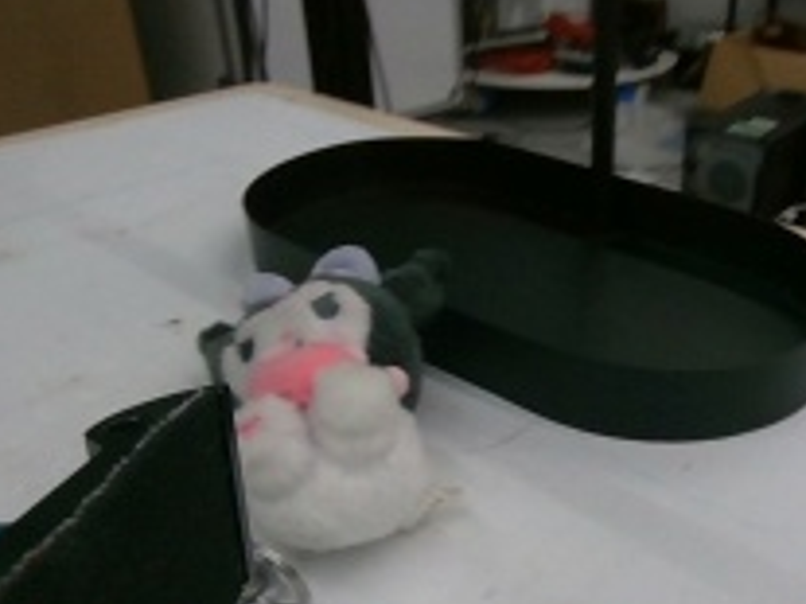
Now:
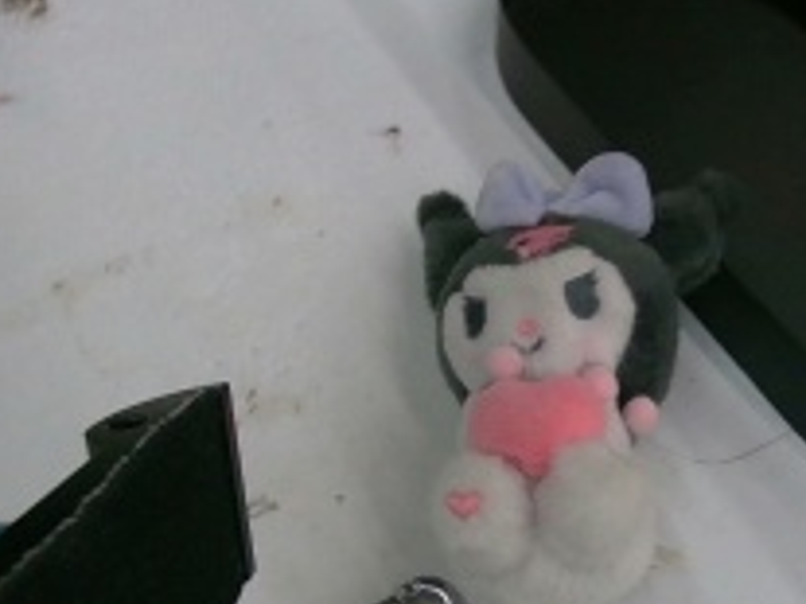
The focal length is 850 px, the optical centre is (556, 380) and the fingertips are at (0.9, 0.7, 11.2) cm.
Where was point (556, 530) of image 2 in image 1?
[327, 426]
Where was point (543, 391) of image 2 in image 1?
[301, 354]
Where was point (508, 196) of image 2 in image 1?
[264, 288]
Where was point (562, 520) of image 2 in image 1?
[329, 413]
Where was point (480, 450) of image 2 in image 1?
[257, 395]
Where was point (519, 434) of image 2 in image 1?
[287, 377]
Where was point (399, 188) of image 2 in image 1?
[184, 352]
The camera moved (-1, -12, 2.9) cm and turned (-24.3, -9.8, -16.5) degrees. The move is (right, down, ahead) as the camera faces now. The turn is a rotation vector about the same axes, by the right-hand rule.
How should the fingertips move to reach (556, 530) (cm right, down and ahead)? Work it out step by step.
Match in image 1: (327, 426)
Lens distortion: small
Without the rotation = (327, 426) rotated by (24.3, 9.8, 16.5) degrees = (516, 7)
Parallax in y = 7 - 530 = -523 px
Pixels from centre = 7 - 380 = -373 px
Depth = (focal length × move down - pixels from centre × move ahead) / parallax = (850 × (-12) - (-373) × 2.9) / (-523) = (-10200 - (-1081.7)) / (-523) = -9118.3 / (-523) = 17.4 cm
Right of the camera = (x - centre x) × depth / focal length = (556 - 556) × 17.4 / 850 = 0.0 cm
Down from the camera = (y - centre y) × depth / focal length = (530 - 380) × 17.4 / 850 = 3.1 cm
Offset = (right, down, depth) - fingertips = (0.0, 3.1, 17.4) - (0.9, 0.7, 11.2) = (-0.9, 2.4, 6.2) cm
If I closed now, would that point be between the fingertips? no
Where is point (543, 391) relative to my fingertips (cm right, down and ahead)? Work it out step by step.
Match in image 1: (301, 354)
Lens distortion: small
Without the rotation = (301, 354) rotated by (24.3, 9.8, 16.5) degrees = (506, -83)
Parallax in y = -83 - 391 = -474 px
Pixels from centre = -83 - 380 = -463 px
Depth = (focal length × move down - pixels from centre × move ahead) / parallax = (850 × (-12) - (-463) × 2.9) / (-474) = (-10200 - (-1342.7)) / (-474) = -8857.3 / (-474) = 18.7 cm
Right of the camera = (x - centre x) × depth / focal length = (543 - 556) × 18.7 / 850 = -0.3 cm
Down from the camera = (y - centre y) × depth / focal length = (391 - 380) × 18.7 / 850 = 0.2 cm
Offset = (right, down, depth) - fingertips = (-0.3, 0.2, 18.7) - (0.9, 0.7, 11.2) = (-1.2, -0.5, 7.5) cm
If I closed now, would that point be between the fingertips? no
